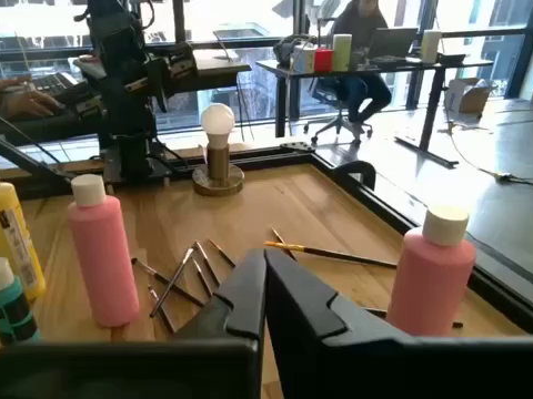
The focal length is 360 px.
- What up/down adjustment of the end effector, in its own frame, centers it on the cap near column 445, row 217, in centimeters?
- Move the gripper 4cm down.
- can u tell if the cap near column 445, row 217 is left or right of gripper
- Going by the photo, right.
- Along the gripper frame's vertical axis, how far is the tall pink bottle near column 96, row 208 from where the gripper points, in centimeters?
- It's 7cm down.
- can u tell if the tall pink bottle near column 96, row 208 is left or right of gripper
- Going by the photo, left.
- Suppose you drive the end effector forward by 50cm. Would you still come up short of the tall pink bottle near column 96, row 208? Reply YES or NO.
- NO
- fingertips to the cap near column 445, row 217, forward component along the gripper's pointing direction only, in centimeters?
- Estimated 13cm.
